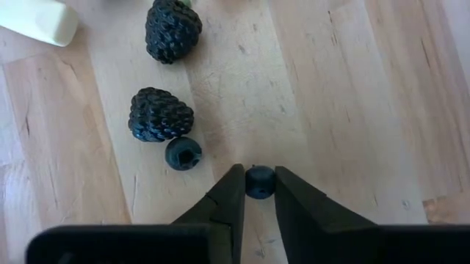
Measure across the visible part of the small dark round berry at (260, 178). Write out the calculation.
Physical size ~ 1.4 cm
Edges: (260, 166), (260, 199)
Size in the image = 199 - 166 = 33 px
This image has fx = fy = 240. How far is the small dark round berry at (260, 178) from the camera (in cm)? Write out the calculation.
Distance from the camera = focal length * physical size / size in the image = 240 * 1.4 / 33 = 10.2 cm
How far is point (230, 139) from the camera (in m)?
0.11
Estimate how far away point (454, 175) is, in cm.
10.8
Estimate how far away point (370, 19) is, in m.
0.11
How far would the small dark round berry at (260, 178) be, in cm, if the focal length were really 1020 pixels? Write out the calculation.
Distance from the camera = focal length * physical size / size in the image = 1020 * 1.4 / 33 = 43.3 cm
